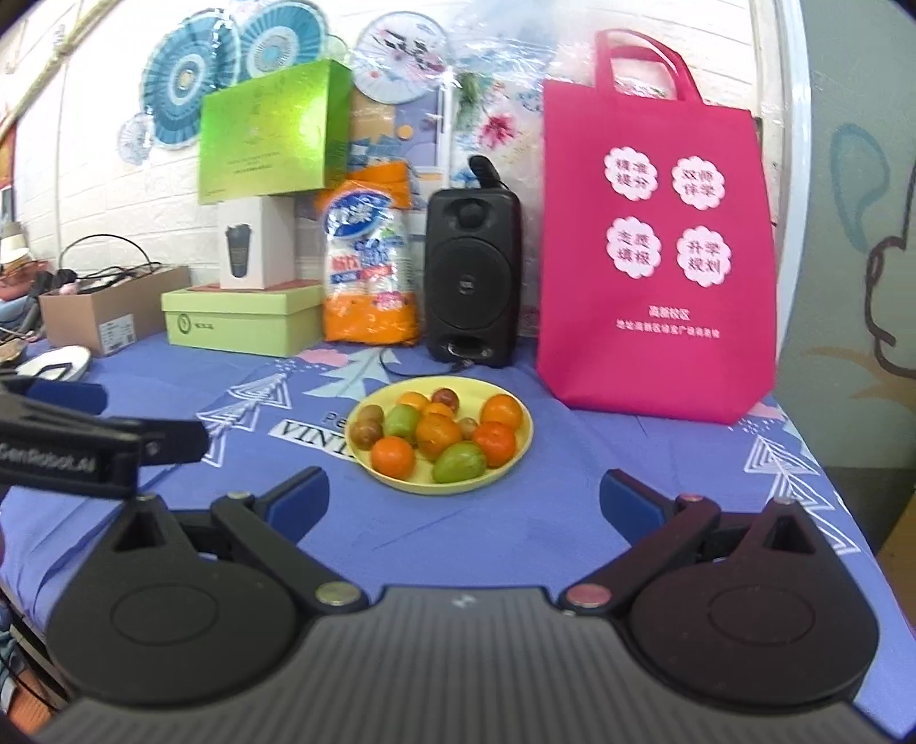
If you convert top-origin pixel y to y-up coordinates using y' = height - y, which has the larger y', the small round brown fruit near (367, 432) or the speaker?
the speaker
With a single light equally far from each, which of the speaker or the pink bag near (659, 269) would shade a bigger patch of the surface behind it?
the pink bag
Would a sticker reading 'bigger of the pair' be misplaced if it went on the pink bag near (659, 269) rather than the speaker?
no
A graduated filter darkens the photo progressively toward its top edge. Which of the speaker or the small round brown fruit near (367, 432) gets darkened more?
the speaker
